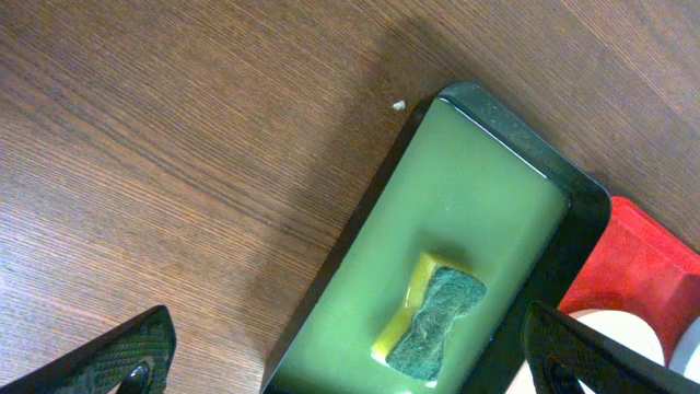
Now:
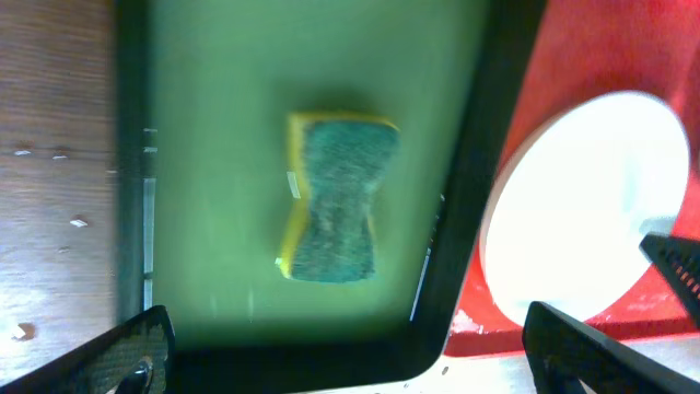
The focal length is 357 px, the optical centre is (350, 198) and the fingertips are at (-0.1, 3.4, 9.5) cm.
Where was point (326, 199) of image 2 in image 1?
[430, 316]
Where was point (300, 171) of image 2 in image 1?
[419, 290]
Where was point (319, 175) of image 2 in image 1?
[433, 300]
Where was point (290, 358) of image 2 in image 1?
out of view
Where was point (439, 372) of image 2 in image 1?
out of view
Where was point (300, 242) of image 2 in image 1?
[401, 339]
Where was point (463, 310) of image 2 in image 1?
out of view
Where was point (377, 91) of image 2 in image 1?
[477, 256]
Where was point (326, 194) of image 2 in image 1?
[431, 313]
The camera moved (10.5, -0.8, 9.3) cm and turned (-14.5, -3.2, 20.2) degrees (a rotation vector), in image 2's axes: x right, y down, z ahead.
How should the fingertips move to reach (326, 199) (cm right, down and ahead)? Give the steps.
Same point in image 1: (430, 316)
Lens distortion: small
Without the rotation = (430, 316) rotated by (14.5, 3.2, -20.2) degrees = (467, 188)
Shift in x = 467 - 326 = 141 px
Pixels from centre = 467 - 350 = 117 px
Depth = (focal length * move right - pixels from centre * move ahead) / shift = (357 * 10.5 - 117 * 9.3) / 141 = (3748.5 - 1088.1) / 141 = 2660.4 / 141 = 18.9 cm
Right of the camera = (x - centre x) * depth / focal length = (326 - 350) * 18.9 / 357 = -1.3 cm
Down from the camera = (y - centre y) * depth / focal length = (199 - 198) * 18.9 / 357 = 0.1 cm
Offset = (right, down, depth) - fingertips = (-1.3, 0.1, 18.9) - (-0.1, 3.4, 9.5) = (-1.2, -3.3, 9.4) cm
Between the fingers? no
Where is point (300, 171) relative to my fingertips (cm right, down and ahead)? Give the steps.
Same point in image 1: (419, 290)
Lens distortion: small
Without the rotation = (419, 290) rotated by (14.5, 3.2, -20.2) degrees = (449, 168)
Shift in x = 449 - 300 = 149 px
Pixels from centre = 449 - 350 = 99 px
Depth = (focal length * move right - pixels from centre * move ahead) / shift = (357 * 10.5 - 99 * 9.3) / 149 = (3748.5 - 920.7) / 149 = 2827.8 / 149 = 19.0 cm
Right of the camera = (x - centre x) * depth / focal length = (300 - 350) * 19.0 / 357 = -2.7 cm
Down from the camera = (y - centre y) * depth / focal length = (171 - 198) * 19.0 / 357 = -1.4 cm
Offset = (right, down, depth) - fingertips = (-2.7, -1.4, 19.0) - (-0.1, 3.4, 9.5) = (-2.6, -4.8, 9.5) cm
Between the fingers? no
